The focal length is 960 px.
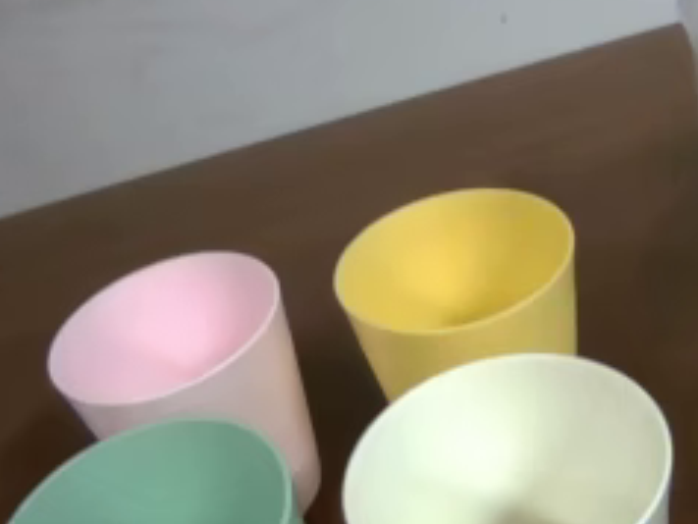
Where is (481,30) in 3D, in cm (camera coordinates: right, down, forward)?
(8.4, -14.3, 60.4)

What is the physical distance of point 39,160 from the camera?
2.032 feet

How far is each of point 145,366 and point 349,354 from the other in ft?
0.33

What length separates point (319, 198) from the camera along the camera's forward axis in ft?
1.78

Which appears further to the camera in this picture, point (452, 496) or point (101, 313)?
point (101, 313)

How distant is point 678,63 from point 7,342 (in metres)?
0.41

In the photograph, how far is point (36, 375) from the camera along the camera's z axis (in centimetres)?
47.0

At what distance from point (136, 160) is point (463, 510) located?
0.42 metres

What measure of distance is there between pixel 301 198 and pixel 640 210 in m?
0.19

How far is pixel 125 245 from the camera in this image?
55.9 centimetres

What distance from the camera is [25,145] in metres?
0.61

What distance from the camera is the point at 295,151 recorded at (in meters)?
0.60

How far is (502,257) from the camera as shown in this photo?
0.33 m

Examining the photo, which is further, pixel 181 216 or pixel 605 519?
pixel 181 216

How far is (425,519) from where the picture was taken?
0.25 m

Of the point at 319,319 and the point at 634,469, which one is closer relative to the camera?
the point at 634,469

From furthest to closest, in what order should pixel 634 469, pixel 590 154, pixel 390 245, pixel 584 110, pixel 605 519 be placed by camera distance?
1. pixel 584 110
2. pixel 590 154
3. pixel 390 245
4. pixel 605 519
5. pixel 634 469

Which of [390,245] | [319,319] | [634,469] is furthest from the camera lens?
[319,319]

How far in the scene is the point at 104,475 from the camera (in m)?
0.27

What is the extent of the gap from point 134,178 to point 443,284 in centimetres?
34.7

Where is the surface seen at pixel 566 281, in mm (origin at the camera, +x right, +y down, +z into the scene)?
(66, 6, 286)

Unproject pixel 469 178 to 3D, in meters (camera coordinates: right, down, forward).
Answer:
(0.066, -0.045, 0.517)

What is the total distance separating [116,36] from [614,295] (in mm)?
342
